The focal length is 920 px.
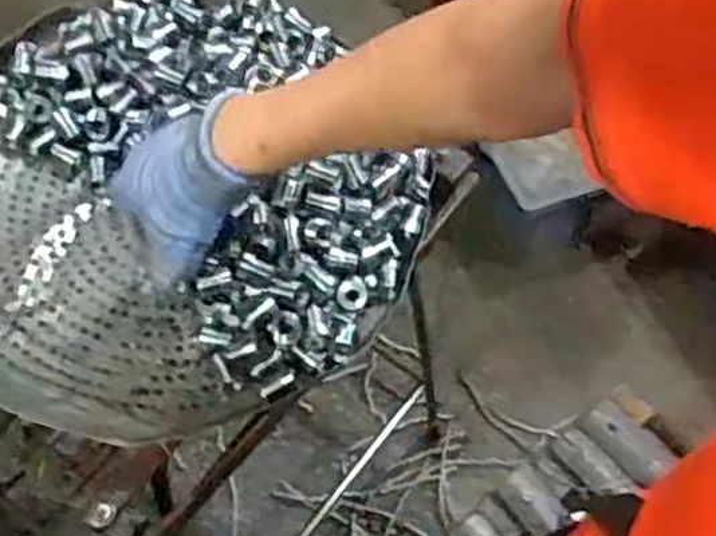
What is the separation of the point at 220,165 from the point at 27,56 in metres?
0.308

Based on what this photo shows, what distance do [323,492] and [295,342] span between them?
0.697 meters

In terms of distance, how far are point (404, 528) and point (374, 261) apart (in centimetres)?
68.1

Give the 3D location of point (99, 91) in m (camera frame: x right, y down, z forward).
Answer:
(-0.201, -0.138, 0.731)

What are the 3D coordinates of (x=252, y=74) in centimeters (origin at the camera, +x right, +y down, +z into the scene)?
(-7.7, -14.2, 67.9)

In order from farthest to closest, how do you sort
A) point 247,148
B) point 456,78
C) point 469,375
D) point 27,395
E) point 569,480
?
point 469,375 > point 569,480 > point 27,395 > point 247,148 > point 456,78

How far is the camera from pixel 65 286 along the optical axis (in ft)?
2.245

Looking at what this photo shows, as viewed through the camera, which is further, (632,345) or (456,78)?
(632,345)

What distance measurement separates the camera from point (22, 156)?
2.394 ft

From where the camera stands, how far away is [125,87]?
2.379 feet

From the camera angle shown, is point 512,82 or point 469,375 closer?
point 512,82

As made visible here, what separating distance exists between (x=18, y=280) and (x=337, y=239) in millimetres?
233

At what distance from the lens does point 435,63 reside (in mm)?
417

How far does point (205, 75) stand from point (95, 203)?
13.3 centimetres

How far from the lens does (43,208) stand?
28.16 inches

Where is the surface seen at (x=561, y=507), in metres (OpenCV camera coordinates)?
(0.148, 0.175, 0.666)

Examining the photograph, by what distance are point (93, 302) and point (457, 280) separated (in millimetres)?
857

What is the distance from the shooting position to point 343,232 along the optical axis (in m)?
0.664

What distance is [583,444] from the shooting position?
688mm

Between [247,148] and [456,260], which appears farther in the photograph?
[456,260]

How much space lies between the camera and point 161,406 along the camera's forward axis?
63.0cm

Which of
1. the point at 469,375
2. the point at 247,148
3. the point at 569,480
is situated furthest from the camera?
the point at 469,375

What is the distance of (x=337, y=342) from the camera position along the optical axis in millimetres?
636
